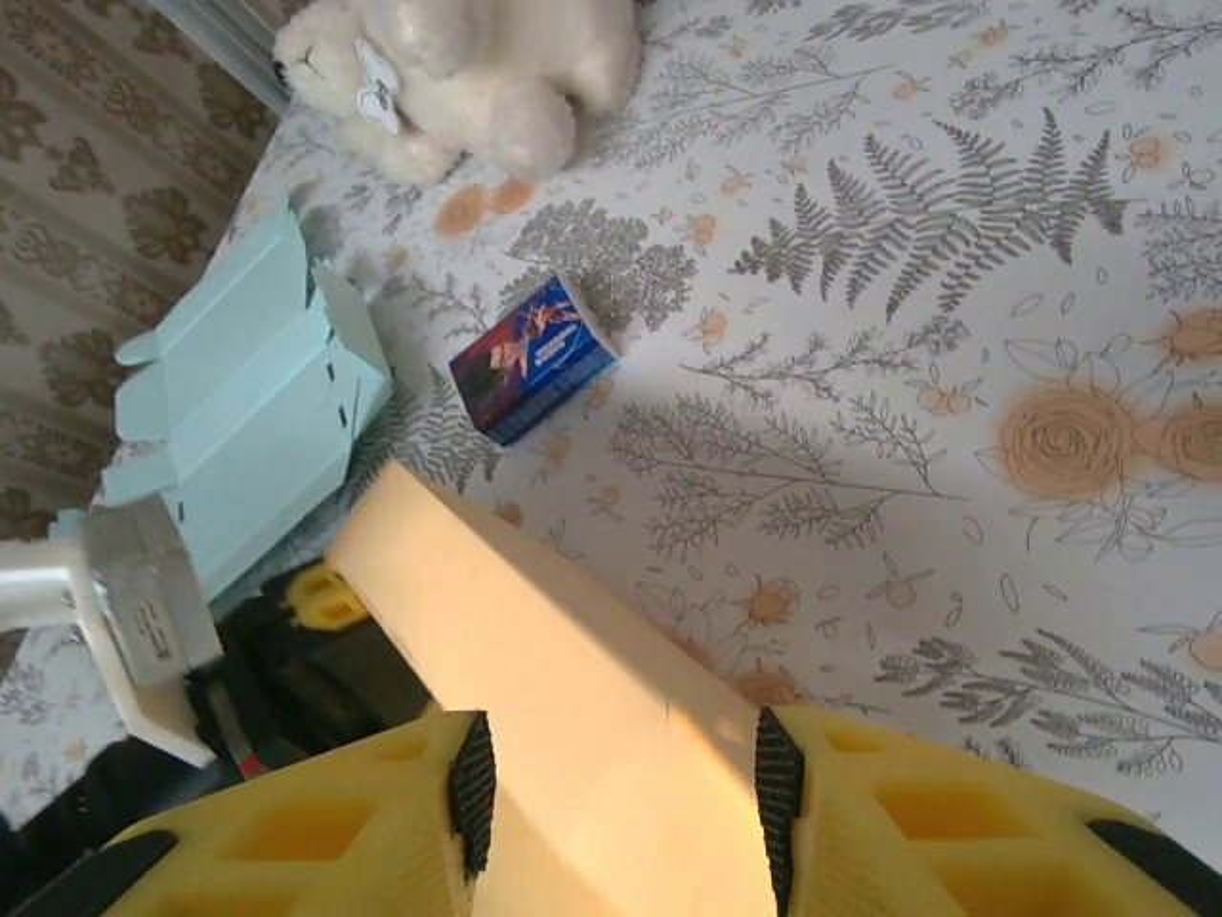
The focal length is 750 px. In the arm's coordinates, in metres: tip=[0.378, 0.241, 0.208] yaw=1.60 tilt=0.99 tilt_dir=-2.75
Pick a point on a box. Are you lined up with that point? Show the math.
Box: pixel (524, 367)
Going straight down, the gripper lands at: (896, 792)
Offset right in the image ≈ -0.133 m
Offset up in the image ≈ 0.188 m
Image right, in the arm's axes = (cos(yaw), sin(yaw)) = (cos(1.60), sin(1.60)) = (-0.029, 1.000)
Image up, in the arm's axes = (-sin(yaw), cos(yaw)) = (-1.000, -0.029)
Move = offset right · image right + offset up · image up = -0.133 · (-0.029, 1.000) + 0.188 · (-1.000, -0.029) = (-0.184, -0.138) m
Goal = tip + move = (0.378, 0.241) + (-0.184, -0.138) = (0.194, 0.103) m
Length of the move = √((-0.184)² + (-0.138)²) = 0.230 m
Lined up (within 0.02 m)? 0.230 ≥ 0.02, so no
